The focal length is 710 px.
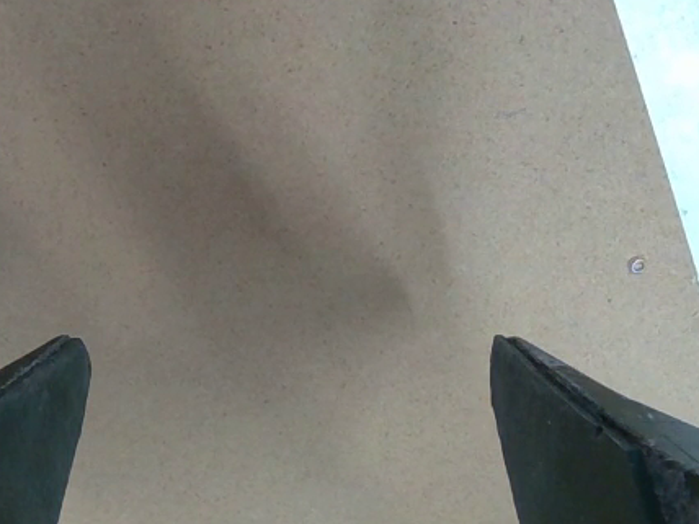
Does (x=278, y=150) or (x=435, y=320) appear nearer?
(x=278, y=150)

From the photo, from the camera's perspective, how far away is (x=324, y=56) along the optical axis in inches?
5.92

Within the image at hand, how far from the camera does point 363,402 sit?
0.189 m

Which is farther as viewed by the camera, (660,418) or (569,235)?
(569,235)

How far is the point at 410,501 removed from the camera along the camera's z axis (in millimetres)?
207

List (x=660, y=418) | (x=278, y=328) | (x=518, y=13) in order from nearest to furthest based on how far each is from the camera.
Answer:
(x=660, y=418), (x=518, y=13), (x=278, y=328)

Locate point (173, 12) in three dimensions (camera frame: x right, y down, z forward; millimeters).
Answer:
(-36, -51, 142)

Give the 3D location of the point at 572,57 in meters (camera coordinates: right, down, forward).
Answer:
(0.049, -0.045, 0.160)

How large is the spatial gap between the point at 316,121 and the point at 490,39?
0.135 ft

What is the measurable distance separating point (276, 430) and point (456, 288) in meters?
0.061

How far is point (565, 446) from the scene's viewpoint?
0.114 metres

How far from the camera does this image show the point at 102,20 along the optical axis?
0.140 meters

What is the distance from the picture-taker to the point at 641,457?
0.090 m

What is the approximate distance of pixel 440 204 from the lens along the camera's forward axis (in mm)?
169

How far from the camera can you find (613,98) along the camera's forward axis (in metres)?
0.165

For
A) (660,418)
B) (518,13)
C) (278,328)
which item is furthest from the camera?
(278,328)

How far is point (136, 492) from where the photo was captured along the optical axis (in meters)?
0.192

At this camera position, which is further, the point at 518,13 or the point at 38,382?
the point at 518,13

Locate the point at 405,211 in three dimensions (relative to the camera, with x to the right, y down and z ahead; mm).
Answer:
(13, -12, 169)

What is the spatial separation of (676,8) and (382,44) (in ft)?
0.216

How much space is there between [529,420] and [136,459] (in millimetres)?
110

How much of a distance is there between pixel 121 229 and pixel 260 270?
1.34 inches

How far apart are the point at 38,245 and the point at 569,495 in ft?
0.402
